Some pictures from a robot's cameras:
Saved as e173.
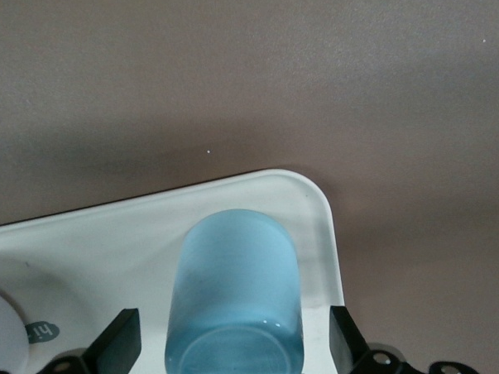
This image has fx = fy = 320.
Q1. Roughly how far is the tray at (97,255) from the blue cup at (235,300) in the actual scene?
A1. 11.7 cm

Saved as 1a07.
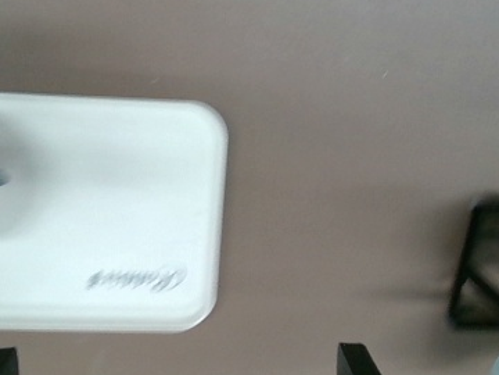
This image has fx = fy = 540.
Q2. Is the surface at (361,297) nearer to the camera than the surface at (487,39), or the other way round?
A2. the surface at (487,39)

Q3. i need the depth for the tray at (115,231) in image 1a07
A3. 48.6 cm

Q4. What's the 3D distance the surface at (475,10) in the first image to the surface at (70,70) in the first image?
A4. 22.1 cm

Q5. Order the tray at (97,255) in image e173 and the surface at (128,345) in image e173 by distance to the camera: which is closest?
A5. the surface at (128,345) in image e173

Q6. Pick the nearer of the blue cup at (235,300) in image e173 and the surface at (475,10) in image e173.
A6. the blue cup at (235,300) in image e173

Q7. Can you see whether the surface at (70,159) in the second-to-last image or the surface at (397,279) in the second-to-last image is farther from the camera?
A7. the surface at (397,279) in the second-to-last image

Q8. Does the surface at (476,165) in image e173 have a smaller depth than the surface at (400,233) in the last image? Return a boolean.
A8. true

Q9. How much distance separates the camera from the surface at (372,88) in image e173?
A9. 18.1 cm

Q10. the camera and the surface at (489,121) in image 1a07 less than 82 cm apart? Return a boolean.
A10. true

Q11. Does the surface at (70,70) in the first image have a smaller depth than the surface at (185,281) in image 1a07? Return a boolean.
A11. true

